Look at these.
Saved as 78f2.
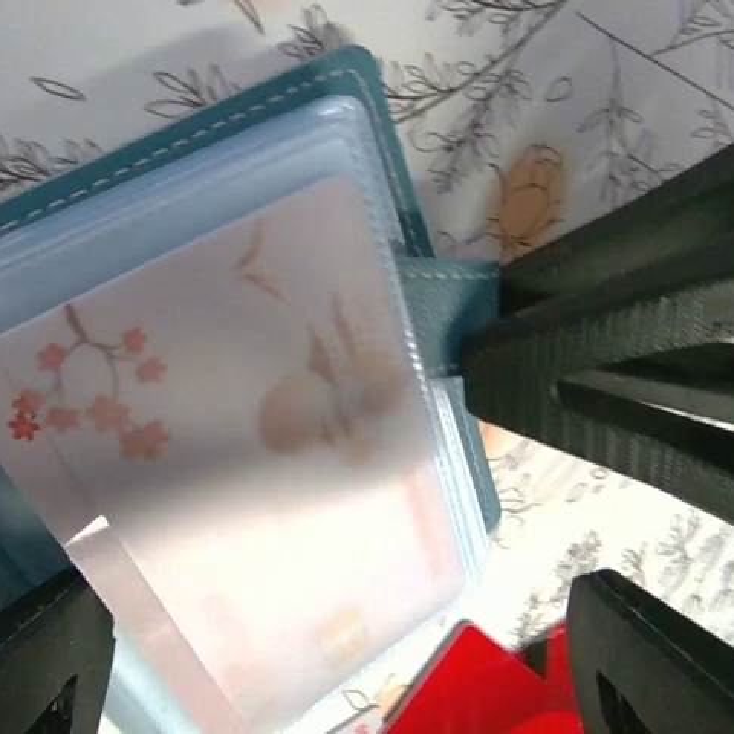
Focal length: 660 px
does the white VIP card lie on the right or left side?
Left
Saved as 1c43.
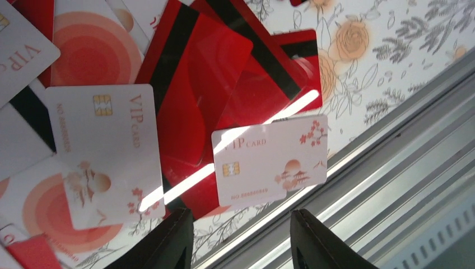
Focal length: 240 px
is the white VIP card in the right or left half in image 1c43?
Left
